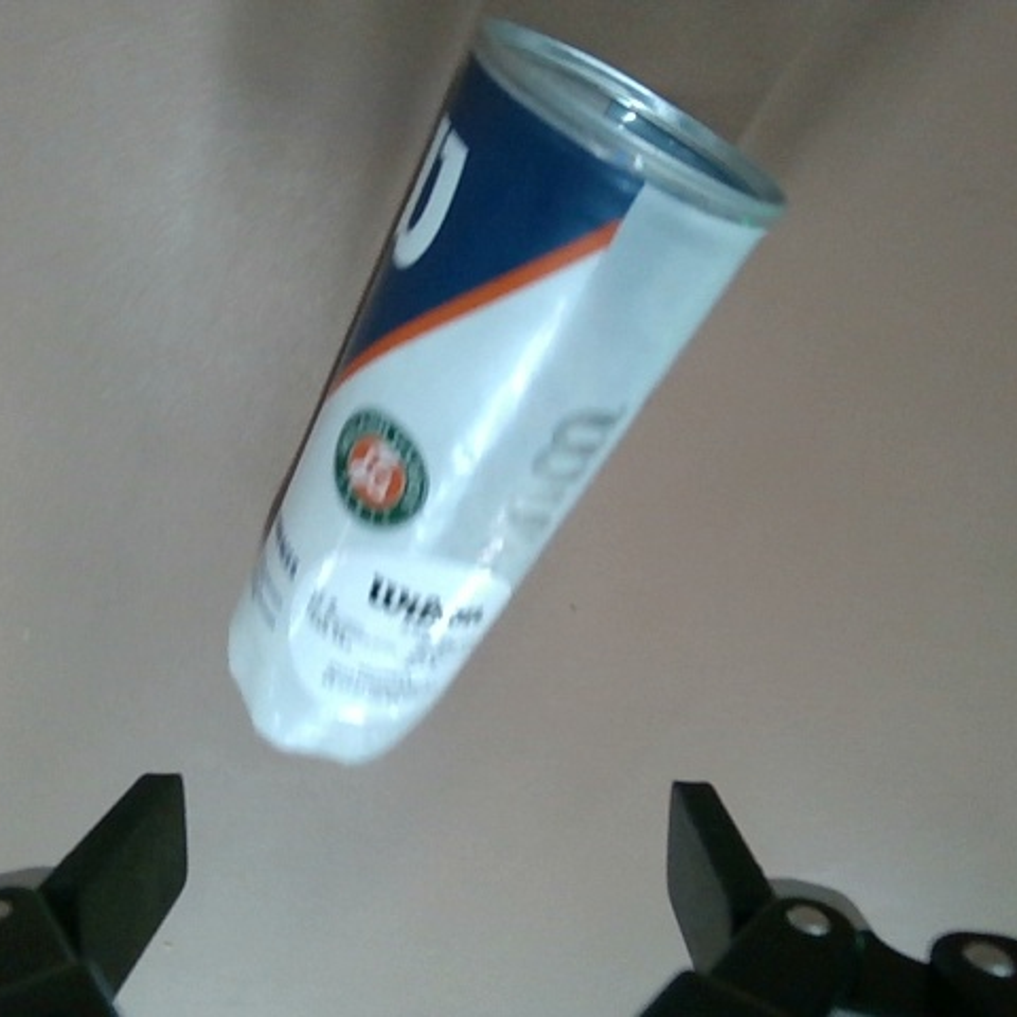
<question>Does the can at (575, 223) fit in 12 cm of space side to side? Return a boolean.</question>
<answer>True</answer>
